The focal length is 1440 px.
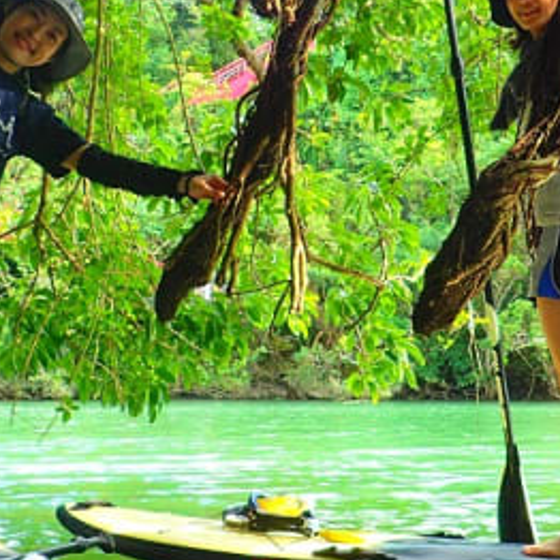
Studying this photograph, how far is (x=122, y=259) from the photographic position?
17.4ft

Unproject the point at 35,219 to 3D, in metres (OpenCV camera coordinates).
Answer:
(-0.87, -0.22, 5.15)

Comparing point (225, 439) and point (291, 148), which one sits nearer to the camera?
point (291, 148)

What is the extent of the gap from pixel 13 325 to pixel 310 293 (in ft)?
3.99

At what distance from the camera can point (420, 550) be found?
13.4 ft

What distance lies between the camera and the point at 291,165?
3.18 m

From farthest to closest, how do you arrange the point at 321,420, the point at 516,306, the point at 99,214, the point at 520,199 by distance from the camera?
1. the point at 516,306
2. the point at 321,420
3. the point at 99,214
4. the point at 520,199

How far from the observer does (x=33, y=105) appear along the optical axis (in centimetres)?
353

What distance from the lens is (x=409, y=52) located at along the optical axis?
625 cm

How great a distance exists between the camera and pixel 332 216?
684 centimetres

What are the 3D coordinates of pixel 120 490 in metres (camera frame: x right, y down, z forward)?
(-0.79, 1.04, 7.20)

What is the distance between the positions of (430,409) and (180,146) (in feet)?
42.7

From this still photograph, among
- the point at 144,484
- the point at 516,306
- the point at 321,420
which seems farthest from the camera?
the point at 516,306

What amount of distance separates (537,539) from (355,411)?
44.4ft

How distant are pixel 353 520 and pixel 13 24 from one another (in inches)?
115

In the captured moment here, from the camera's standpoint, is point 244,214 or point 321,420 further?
point 321,420

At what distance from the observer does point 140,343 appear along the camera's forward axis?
5.56 meters

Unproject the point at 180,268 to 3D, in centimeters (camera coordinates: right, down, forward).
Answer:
(-23, -3, 337)

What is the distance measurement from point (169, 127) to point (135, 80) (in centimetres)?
81

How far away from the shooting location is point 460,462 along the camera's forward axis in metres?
9.37

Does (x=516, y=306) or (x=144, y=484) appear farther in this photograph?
(x=516, y=306)

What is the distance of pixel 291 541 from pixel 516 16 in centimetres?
169

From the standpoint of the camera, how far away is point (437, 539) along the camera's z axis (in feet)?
14.2
